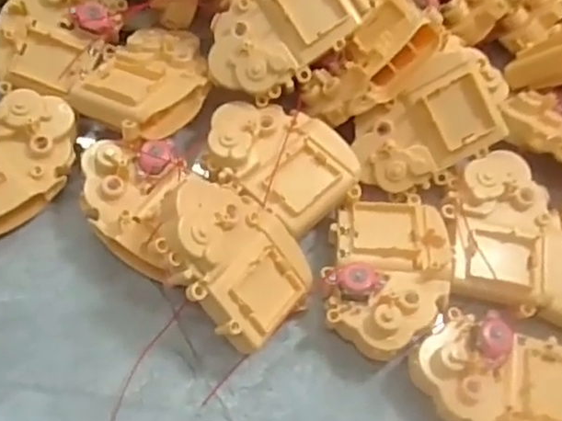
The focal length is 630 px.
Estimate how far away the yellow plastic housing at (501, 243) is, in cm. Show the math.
Edge pixels: (501, 150), (488, 302)
Real size ~ 9.6 cm
Size in pixels = sqrt((501 - 488)**2 + (302 - 150)**2) = 153 px
Distance = focal length * real size / size in pixels = 630 * 9.6 / 153 = 39.5 cm
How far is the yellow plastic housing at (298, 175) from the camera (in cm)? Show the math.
Edge pixels: (213, 113), (341, 204)
Real size ~ 10.0 cm
Size in pixels = sqrt((341 - 213)**2 + (204 - 113)**2) = 157 px
Distance = focal length * real size / size in pixels = 630 * 10.0 / 157 = 40.1 cm
